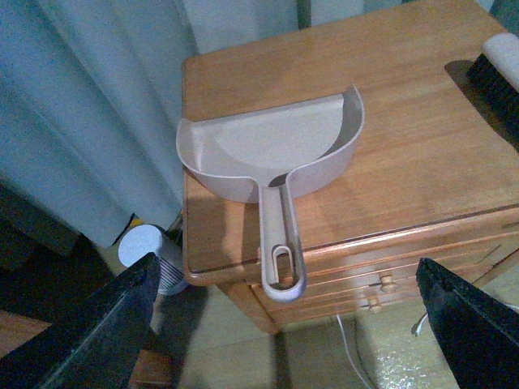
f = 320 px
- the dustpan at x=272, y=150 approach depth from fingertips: 311 mm
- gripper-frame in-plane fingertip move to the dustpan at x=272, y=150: 9 mm right and 84 mm down
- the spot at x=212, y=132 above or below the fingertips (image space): above
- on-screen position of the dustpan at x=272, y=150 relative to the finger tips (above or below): above
